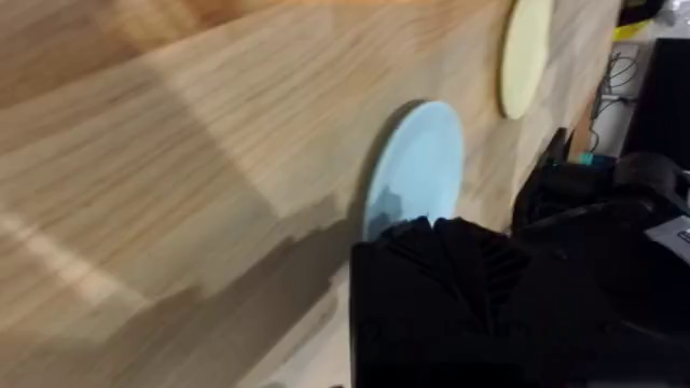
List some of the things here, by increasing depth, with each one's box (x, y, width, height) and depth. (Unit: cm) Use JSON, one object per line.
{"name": "light blue round coaster", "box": [363, 101, 102, 140], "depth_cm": 22.8}
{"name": "pale yellow round coaster", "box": [500, 0, 53, 120], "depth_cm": 33.9}

